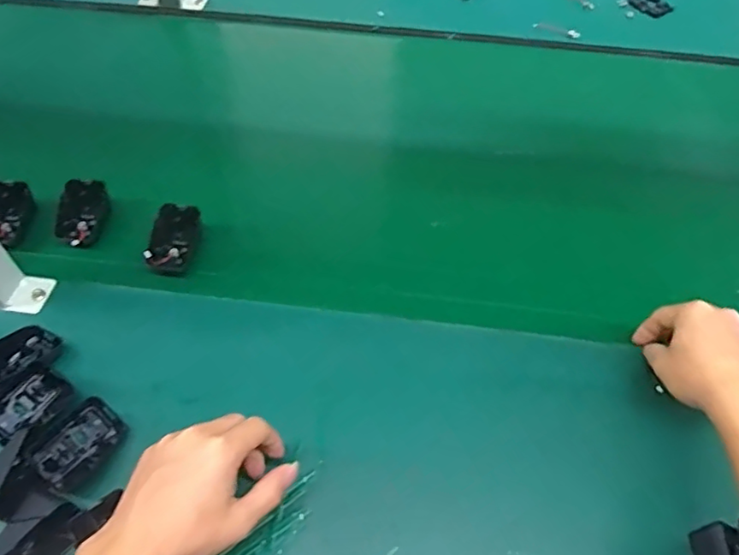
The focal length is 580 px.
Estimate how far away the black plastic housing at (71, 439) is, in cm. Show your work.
Opposite edges: (113, 409), (43, 480)
True span ≈ 8.0 cm
Span in pixels = √((113 − 43)² + (480 − 409)²) = 100 px
Depth = focal length × true span / span in pixels = 580 × 8.0 / 100 = 46.4 cm
